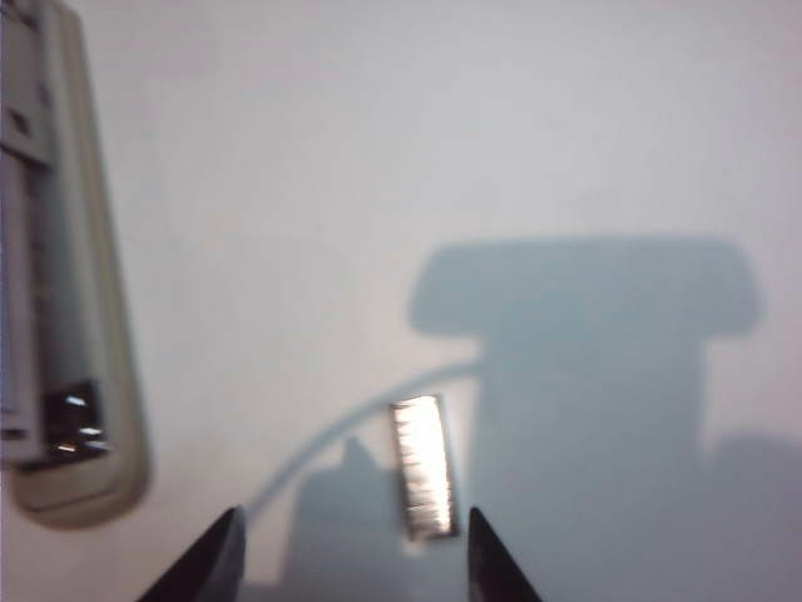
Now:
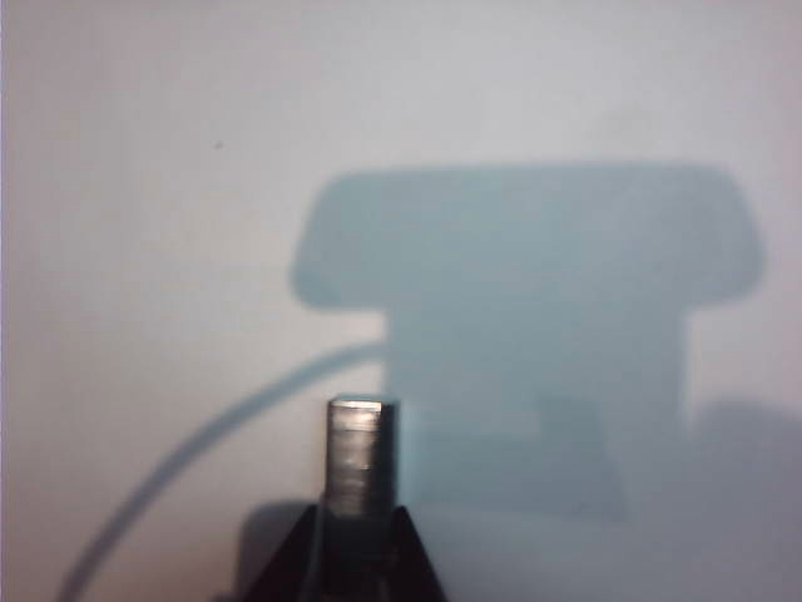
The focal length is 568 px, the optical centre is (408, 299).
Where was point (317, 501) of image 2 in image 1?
[393, 470]
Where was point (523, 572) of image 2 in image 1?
[542, 513]
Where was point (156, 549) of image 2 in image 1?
[280, 507]
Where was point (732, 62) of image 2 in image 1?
[667, 148]
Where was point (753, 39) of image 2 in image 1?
[681, 131]
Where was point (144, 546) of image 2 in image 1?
[272, 504]
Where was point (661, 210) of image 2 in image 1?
[623, 251]
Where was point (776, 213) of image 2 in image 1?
[706, 250]
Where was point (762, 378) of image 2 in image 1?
[705, 365]
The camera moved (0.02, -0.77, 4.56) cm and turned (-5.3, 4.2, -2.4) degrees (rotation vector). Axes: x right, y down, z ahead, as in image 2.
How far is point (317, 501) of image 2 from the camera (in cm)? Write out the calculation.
Same point in image 1: (393, 470)
Lens distortion: small
Corrected for the turn = (393, 470) rotated by (5.3, -4.2, 2.4) degrees = (346, 413)
Shift in y = 413 - 501 = -88 px
Pixels from centre = 413 - 299 = 114 px
Depth = (focal length * move down - pixels from centre * move ahead) / shift = (568 * (-0.77) - 114 * 4.56) / (-88) = (-437.36 - 519.84) / (-88) = -957.2 / (-88) = 10.9 cm
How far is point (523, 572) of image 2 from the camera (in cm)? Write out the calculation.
Same point in image 1: (542, 513)
Lens distortion: small
Corrected for the turn = (542, 513) rotated by (5.3, -4.2, 2.4) degrees = (488, 457)
Shift in y = 457 - 572 = -115 px
Pixels from centre = 457 - 299 = 158 px
Depth = (focal length * move down - pixels from centre * move ahead) / shift = (568 * (-0.77) - 158 * 4.56) / (-115) = (-437.36 - 720.48) / (-115) = -1157.84 / (-115) = 10.1 cm
